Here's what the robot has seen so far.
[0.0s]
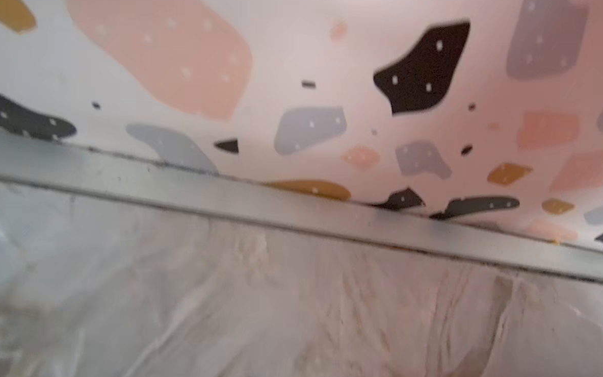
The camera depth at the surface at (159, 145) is 7.0 in.
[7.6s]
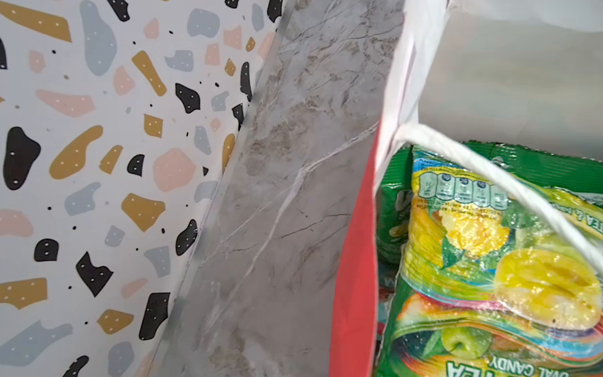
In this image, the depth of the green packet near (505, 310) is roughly 5.5 in.
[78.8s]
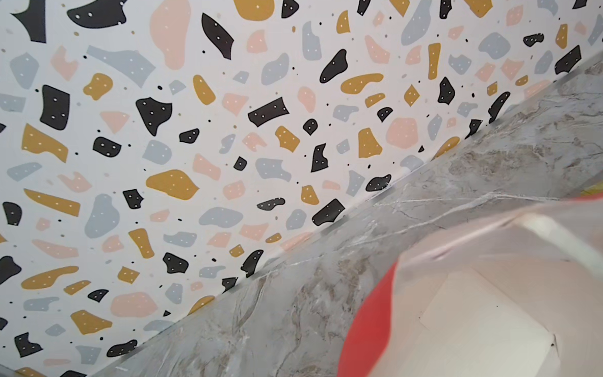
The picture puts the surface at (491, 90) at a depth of 22.1 in.
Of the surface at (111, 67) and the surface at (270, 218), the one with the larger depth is the surface at (270, 218).
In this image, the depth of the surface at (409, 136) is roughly 22.1 in.
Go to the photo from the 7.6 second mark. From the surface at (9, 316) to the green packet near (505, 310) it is 16.0 in.
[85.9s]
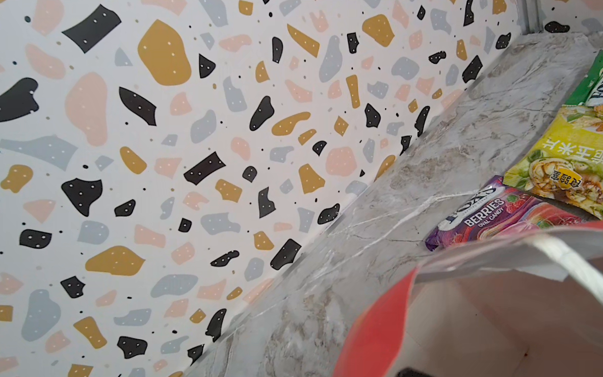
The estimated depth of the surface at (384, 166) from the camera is 24.9 in.
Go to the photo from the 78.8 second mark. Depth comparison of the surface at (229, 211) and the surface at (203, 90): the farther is the surface at (229, 211).
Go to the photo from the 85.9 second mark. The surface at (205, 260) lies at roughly 20.9 in from the camera.
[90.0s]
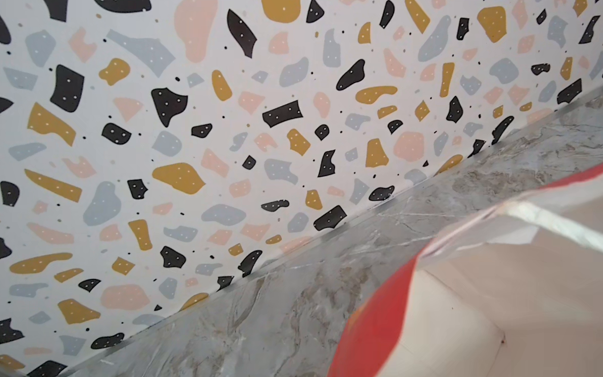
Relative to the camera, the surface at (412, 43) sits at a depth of 18.9 in.
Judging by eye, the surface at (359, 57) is 18.5 in from the camera.
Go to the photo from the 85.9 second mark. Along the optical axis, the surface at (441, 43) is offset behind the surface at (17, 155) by 8.2 in.
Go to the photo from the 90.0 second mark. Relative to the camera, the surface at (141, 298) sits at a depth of 21.9 in.
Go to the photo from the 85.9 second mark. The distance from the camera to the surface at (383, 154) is 24.6 in.
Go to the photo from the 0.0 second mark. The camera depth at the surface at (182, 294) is 5.8 in.
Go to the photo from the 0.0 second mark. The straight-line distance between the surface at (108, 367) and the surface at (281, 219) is 3.6 in.
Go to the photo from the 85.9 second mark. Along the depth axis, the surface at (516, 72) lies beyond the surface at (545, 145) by 7.8 in.
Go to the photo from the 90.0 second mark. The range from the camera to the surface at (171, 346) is 20.3 in.
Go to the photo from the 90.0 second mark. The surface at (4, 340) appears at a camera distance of 20.6 in.
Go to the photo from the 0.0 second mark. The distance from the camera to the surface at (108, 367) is 5.2 in.
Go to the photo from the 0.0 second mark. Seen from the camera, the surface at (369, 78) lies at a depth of 5.4 in.
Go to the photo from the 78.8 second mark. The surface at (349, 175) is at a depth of 22.3 in.
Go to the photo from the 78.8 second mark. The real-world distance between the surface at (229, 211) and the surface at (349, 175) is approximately 7.8 in.
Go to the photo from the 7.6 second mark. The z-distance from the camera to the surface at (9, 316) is 13.3 in.
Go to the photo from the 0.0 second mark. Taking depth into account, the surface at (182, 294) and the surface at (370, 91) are 4.4 in apart.
